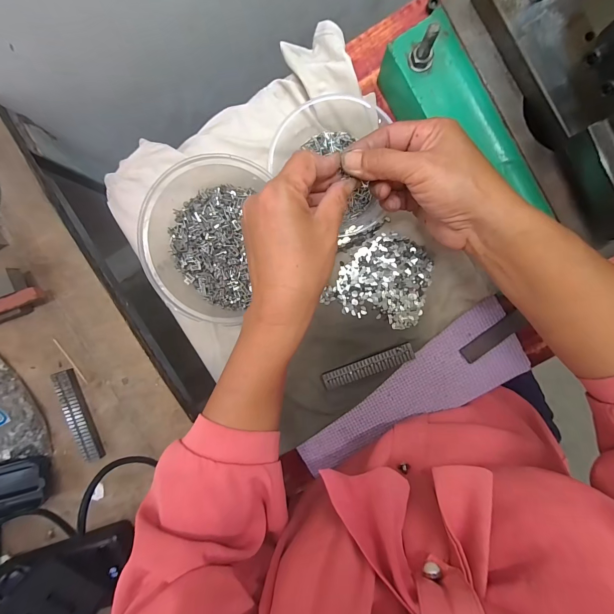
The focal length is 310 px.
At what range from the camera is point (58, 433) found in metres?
0.34

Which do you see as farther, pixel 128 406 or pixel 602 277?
pixel 128 406

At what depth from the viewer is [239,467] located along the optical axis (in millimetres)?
215

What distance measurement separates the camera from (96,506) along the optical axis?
13.39 inches

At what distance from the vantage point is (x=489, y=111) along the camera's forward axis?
265mm

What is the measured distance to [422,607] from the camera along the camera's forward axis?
0.514ft

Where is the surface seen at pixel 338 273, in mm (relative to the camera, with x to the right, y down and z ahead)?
(34, -36, 333)

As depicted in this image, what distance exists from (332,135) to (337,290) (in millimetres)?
154

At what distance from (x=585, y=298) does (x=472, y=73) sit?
0.670 ft

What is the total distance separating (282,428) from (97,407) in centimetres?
19.7

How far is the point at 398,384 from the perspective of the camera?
0.34m

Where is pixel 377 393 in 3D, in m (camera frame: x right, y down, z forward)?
(0.079, 0.095, 0.346)

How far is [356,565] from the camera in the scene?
18.6cm

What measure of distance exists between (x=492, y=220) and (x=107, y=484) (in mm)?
440

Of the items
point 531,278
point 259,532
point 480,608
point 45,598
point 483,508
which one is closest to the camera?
point 480,608

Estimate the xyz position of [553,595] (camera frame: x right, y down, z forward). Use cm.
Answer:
(12.1, 14.2, 15.3)

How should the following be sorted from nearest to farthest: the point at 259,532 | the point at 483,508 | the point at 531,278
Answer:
the point at 483,508 → the point at 531,278 → the point at 259,532

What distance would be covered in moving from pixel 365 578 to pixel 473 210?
0.768 feet

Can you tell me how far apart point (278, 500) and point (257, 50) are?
21.92 inches

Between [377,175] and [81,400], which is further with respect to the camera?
[81,400]

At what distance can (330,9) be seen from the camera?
0.45 metres

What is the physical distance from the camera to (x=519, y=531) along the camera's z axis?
19.1 cm

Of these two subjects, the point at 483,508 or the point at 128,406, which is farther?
the point at 128,406
